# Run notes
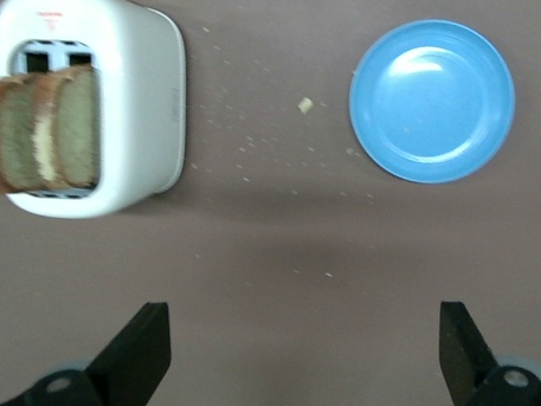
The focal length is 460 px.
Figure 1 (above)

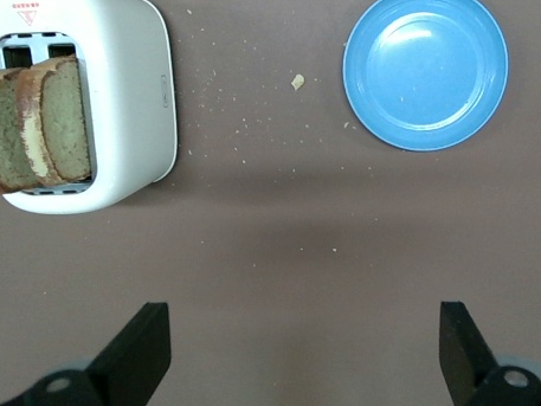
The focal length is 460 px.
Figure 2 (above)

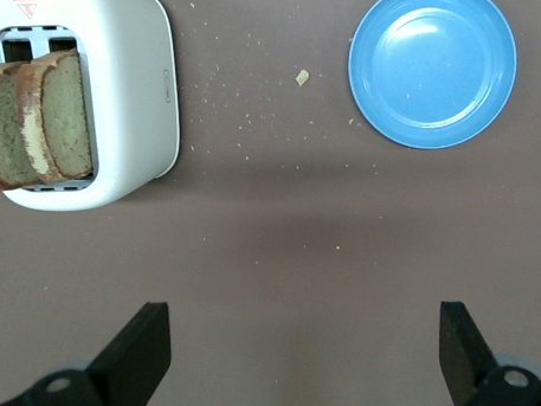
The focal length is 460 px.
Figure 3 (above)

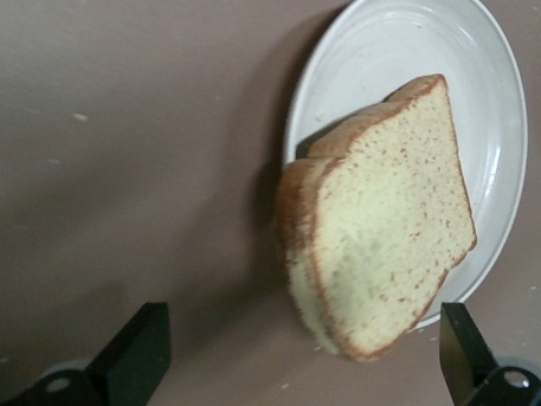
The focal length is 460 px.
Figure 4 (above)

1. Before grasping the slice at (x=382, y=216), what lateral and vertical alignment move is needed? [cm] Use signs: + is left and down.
(-3.3, -1.8)
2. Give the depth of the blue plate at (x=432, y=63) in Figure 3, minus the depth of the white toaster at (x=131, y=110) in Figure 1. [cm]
10.9
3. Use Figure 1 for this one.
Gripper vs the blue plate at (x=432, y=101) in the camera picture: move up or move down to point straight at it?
up
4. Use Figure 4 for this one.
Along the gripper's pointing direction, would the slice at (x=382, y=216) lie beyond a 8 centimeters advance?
Nope
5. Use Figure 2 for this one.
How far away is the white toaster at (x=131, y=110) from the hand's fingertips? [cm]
35.3
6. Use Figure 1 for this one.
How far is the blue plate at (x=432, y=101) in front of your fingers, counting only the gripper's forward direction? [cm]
41.5
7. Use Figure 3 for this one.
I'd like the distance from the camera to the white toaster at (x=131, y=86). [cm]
43.5
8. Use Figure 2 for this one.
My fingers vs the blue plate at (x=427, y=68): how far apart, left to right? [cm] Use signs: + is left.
-12.3
